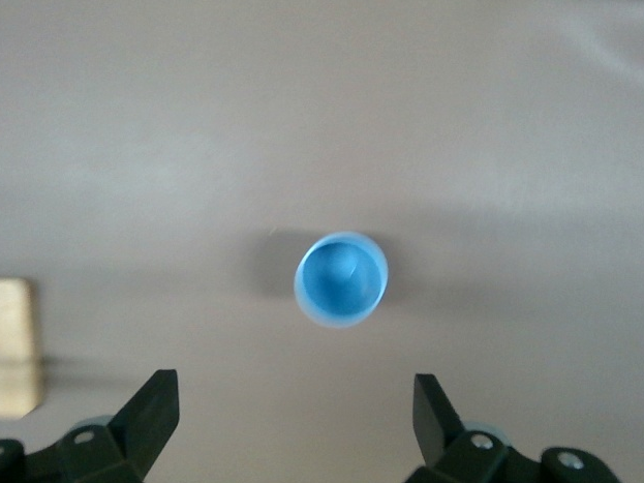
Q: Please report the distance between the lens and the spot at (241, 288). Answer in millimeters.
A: approx. 452 millimeters
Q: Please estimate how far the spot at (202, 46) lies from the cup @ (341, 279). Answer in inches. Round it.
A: approx. 12 inches
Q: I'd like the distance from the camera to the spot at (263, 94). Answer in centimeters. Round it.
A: approx. 43 centimeters
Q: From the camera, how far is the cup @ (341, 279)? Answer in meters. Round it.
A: approx. 0.45 meters
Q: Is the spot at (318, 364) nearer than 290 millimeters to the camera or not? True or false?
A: false
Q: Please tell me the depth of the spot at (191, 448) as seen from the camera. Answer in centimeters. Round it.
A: approx. 47 centimeters
